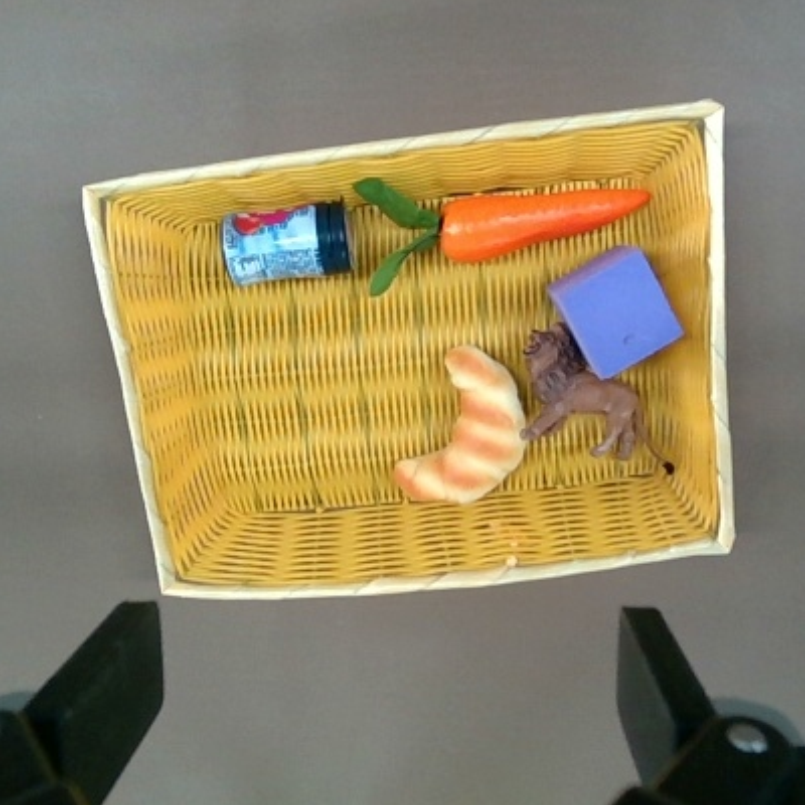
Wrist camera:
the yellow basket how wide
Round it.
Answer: around 38 centimeters
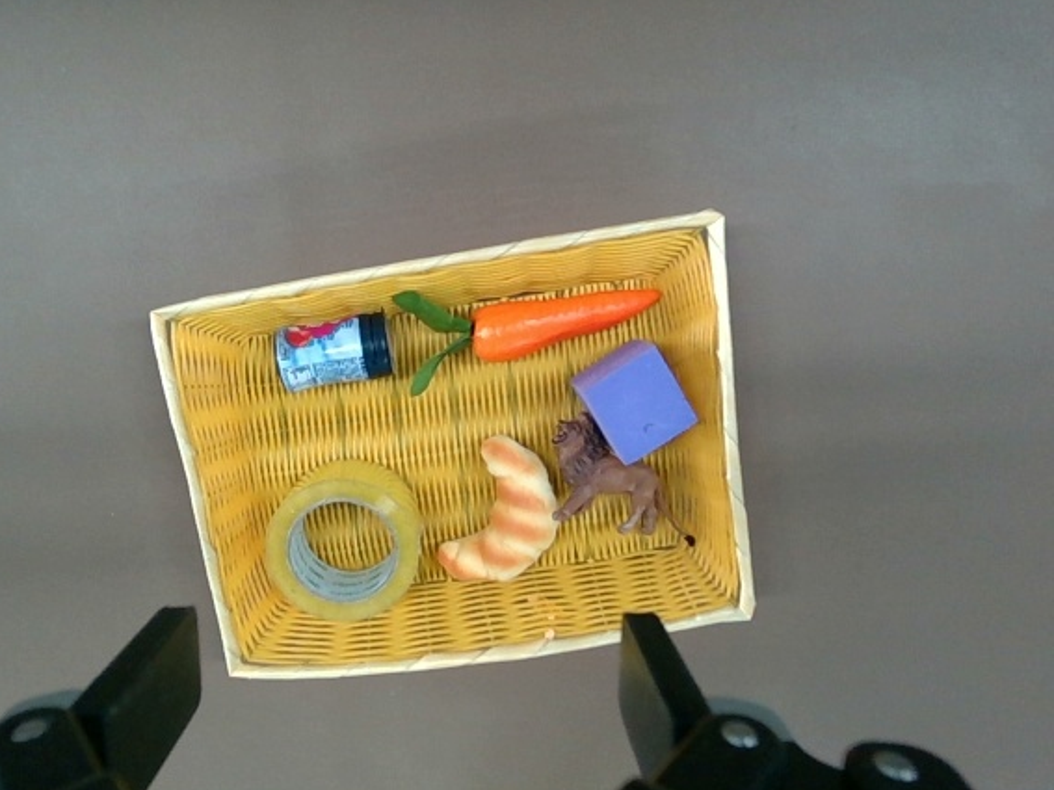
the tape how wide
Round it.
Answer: around 11 centimeters
